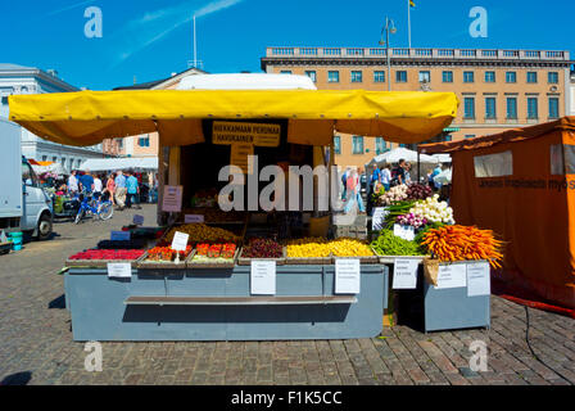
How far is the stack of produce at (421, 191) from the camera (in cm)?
528.5
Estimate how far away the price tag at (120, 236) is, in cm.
519.9
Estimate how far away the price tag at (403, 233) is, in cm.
467.6
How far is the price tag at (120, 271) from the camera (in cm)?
398.4
